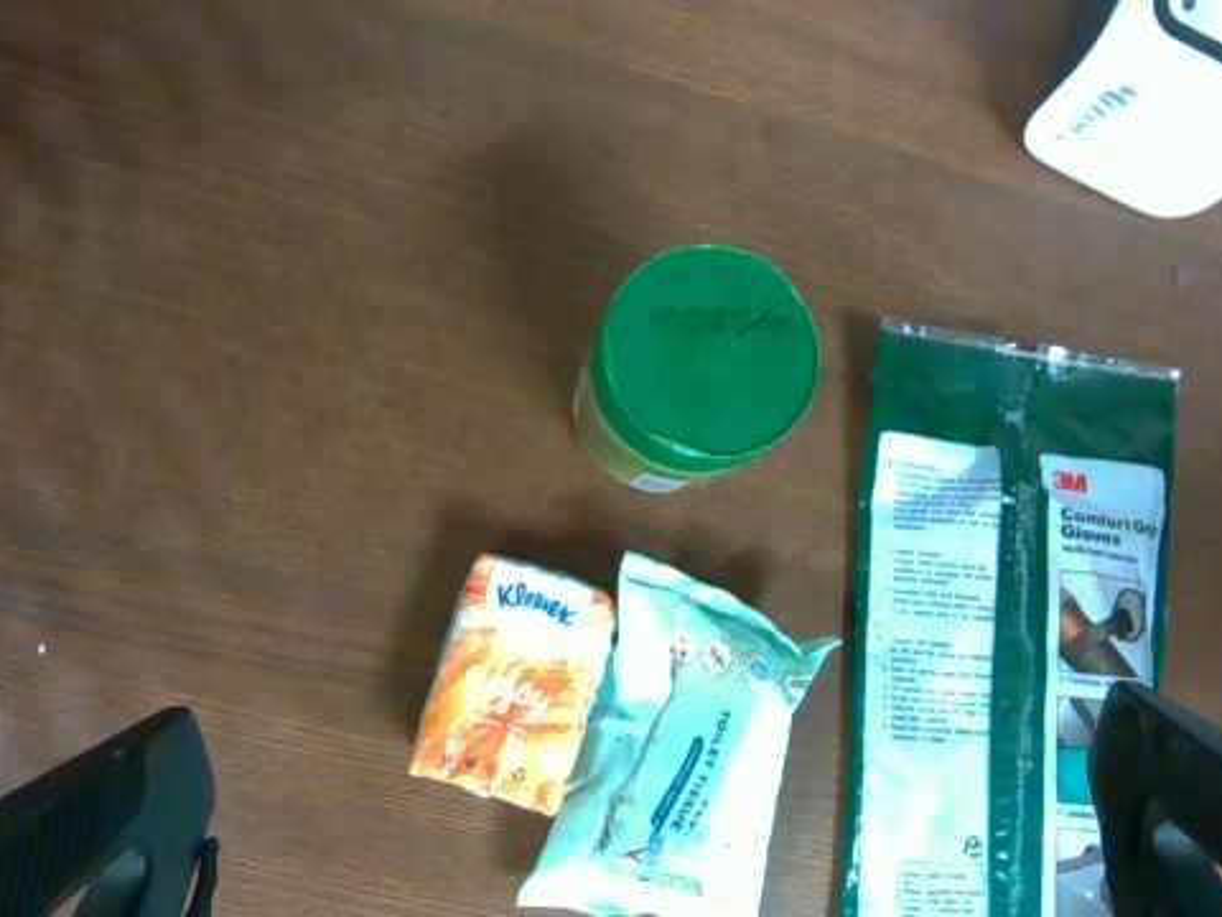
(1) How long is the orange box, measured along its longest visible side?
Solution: It's about 2.9 in long.
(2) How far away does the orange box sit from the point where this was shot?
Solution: Close to 10.9 in.
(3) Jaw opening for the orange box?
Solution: 2.0 in wide.
